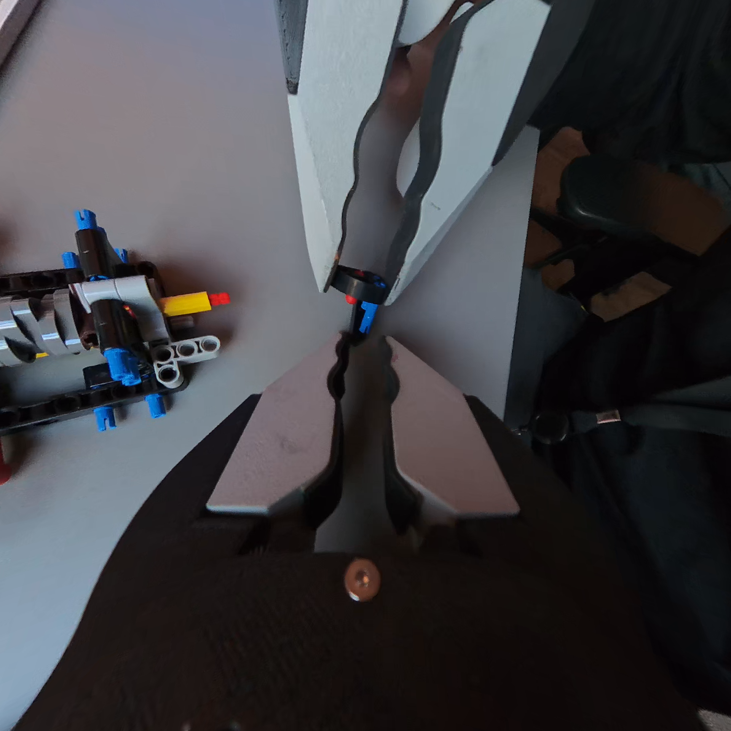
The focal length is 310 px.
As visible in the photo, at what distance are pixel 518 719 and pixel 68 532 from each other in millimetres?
140

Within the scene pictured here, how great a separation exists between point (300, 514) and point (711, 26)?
0.36 meters

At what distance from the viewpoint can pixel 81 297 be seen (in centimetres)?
10.1

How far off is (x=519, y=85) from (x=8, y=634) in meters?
0.24

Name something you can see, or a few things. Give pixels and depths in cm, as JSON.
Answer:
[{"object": "grey table", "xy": [198, 118], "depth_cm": 15.9}, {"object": "chair", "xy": [632, 205], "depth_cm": 29.5}, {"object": "blue pin", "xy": [366, 315], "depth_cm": 13.8}, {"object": "part-built lego assembly", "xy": [99, 328], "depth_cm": 9.0}]

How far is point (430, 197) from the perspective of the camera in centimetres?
11.0

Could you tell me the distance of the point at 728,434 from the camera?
0.592 ft

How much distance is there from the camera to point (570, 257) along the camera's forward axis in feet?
3.34

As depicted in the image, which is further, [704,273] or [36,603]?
[704,273]

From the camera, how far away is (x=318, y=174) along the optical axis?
0.10 metres

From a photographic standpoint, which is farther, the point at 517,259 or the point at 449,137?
the point at 517,259

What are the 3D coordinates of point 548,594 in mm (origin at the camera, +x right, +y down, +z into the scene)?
(29, 37, 49)

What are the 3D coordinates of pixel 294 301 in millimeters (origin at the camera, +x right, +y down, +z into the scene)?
(-35, -32, 152)

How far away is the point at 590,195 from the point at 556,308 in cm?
11.6

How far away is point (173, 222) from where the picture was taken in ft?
0.47

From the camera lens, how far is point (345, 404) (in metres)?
0.15

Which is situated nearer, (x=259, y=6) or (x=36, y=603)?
(x=36, y=603)

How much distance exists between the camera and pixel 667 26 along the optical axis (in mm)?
192
